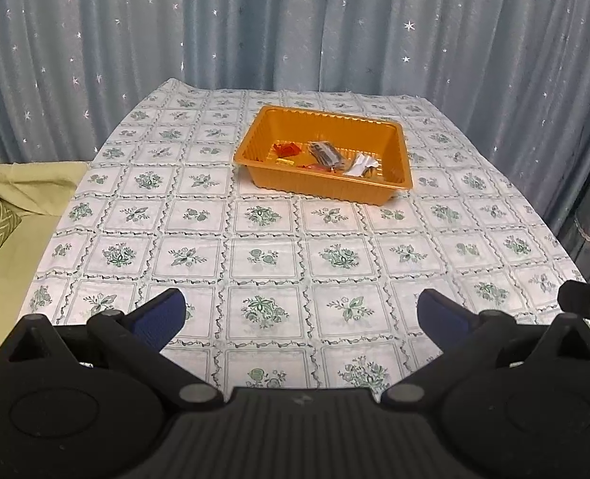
Depth-wise, pixel (534,278) or pixel (220,153): which comes first?
pixel (534,278)
Depth-wise, the tablecloth at (263,285) or pixel (186,1): which comes first?
the tablecloth at (263,285)
Depth-wise, pixel (234,309) or pixel (320,134): which comes first?
pixel (234,309)
Depth-wise, pixel (326,258) or pixel (222,114): which comes first?
pixel (326,258)
Please estimate how far the tablecloth at (263,285) lies from pixel (186,1).
79.5 cm
